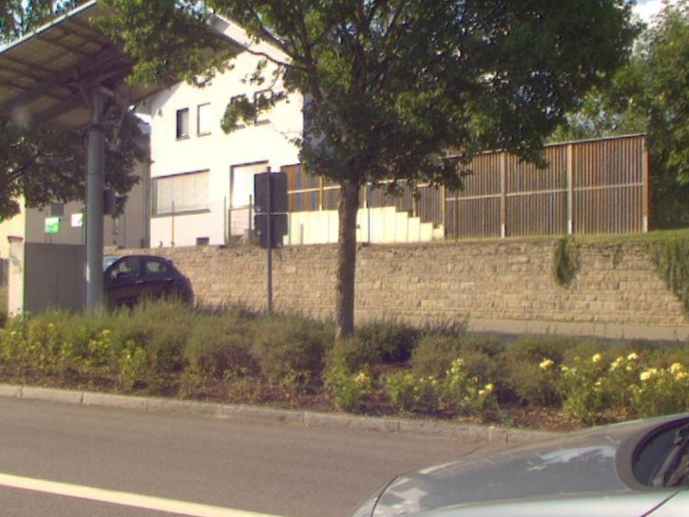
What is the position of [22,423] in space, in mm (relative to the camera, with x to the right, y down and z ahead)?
(-3192, 1577, 8920)

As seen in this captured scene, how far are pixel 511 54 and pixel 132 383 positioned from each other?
17.4ft

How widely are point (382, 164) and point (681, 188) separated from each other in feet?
54.9

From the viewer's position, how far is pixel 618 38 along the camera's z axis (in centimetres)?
1017

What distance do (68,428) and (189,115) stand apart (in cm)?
3430

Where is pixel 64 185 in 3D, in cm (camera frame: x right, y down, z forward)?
(-571, -143, 1842)

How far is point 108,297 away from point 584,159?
14843 millimetres

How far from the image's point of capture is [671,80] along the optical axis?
21.0 meters

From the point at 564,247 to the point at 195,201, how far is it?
21390mm

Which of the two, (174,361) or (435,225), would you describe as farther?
(435,225)

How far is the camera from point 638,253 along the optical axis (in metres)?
23.1

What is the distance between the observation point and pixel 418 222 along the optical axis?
3053cm

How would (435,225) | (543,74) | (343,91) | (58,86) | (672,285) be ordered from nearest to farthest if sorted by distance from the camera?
(543,74) → (343,91) → (58,86) → (672,285) → (435,225)

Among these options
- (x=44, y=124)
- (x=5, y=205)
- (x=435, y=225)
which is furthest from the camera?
(x=435, y=225)

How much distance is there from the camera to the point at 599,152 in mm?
26226

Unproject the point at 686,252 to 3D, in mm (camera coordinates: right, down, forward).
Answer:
(7660, -121, 22308)

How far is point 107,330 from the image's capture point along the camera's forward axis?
1207 centimetres

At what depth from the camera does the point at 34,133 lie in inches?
696

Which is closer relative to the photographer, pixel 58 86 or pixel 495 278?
pixel 58 86

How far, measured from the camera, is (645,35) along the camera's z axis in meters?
9.92

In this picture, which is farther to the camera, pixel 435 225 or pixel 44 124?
pixel 435 225

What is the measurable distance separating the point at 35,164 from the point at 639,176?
15.4 metres

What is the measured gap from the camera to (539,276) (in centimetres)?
2477
